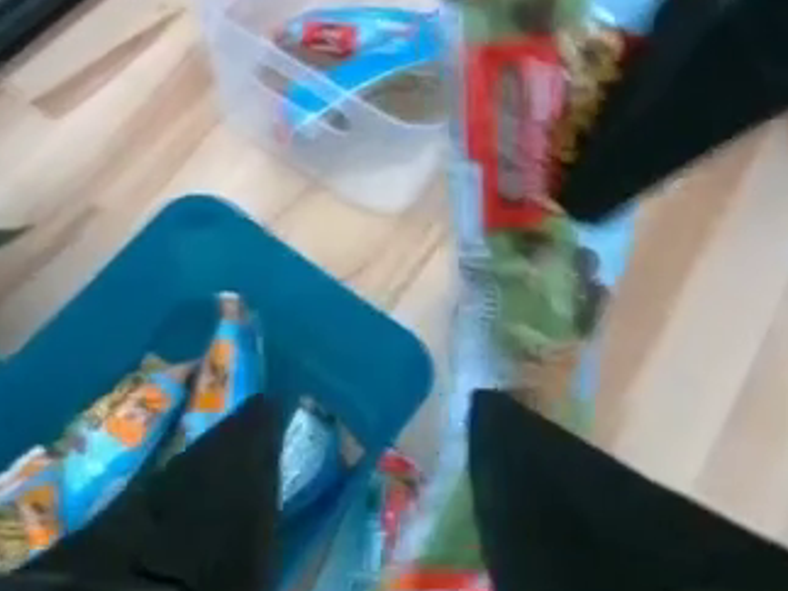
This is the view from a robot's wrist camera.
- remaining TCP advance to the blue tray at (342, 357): 211 millimetres
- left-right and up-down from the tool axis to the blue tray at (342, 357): right by 4 millimetres, then down by 85 millimetres
